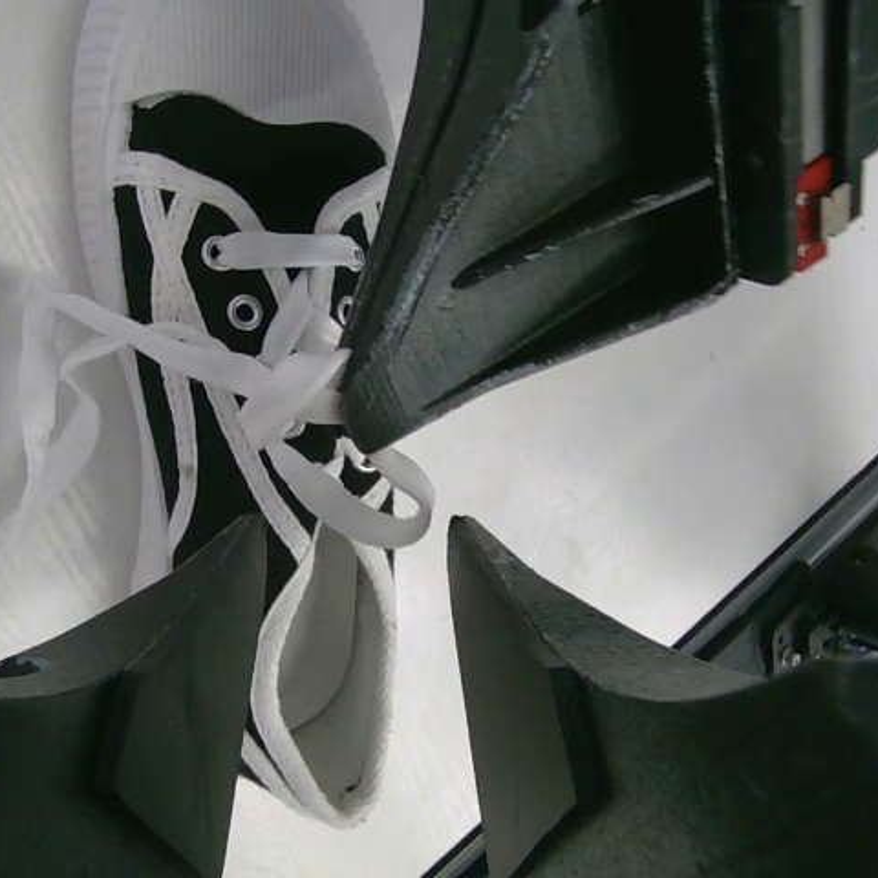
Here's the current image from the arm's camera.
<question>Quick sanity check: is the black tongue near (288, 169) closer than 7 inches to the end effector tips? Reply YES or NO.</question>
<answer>YES</answer>
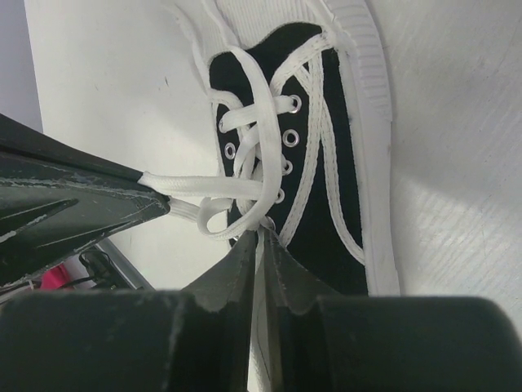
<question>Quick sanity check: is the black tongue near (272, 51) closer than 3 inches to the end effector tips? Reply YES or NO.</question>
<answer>NO</answer>
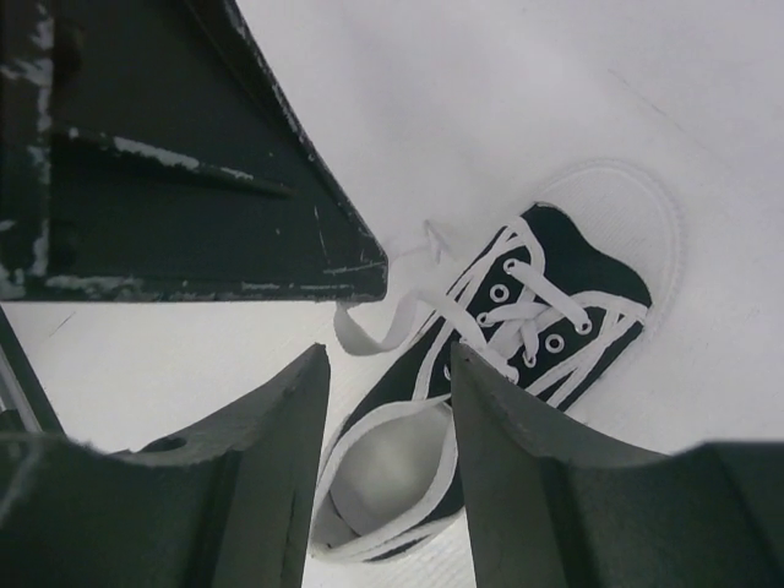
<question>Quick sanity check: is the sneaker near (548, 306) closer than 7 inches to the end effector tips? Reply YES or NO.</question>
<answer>YES</answer>
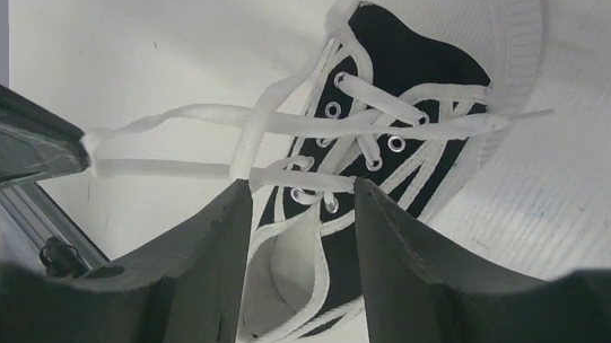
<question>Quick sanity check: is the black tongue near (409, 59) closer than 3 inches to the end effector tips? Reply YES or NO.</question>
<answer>NO</answer>
